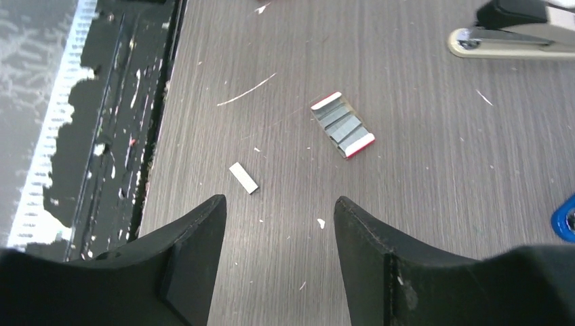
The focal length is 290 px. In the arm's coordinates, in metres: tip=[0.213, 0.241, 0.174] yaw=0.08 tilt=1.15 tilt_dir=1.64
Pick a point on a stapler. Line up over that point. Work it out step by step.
Stapler: pixel (521, 28)
Going straight down, the gripper lands at: (275, 226)
Error right in the image ≈ 0.259 m
Error up in the image ≈ 0.201 m
Image right, in the arm's axes = (cos(yaw), sin(yaw)) = (cos(0.08), sin(0.08)) = (0.997, 0.080)
Image up, in the arm's axes = (-sin(yaw), cos(yaw)) = (-0.080, 0.997)
Move = error right · image right + error up · image up = 0.259 · (0.997, 0.080) + 0.201 · (-0.080, 0.997) = (0.242, 0.221) m
Goal = tip + move = (0.213, 0.241) + (0.242, 0.221) = (0.455, 0.462) m
Distance to move = √(0.242² + 0.221²) = 0.328 m
Lined up to begin with (within 0.02 m)? 0.328 ≥ 0.02, so no
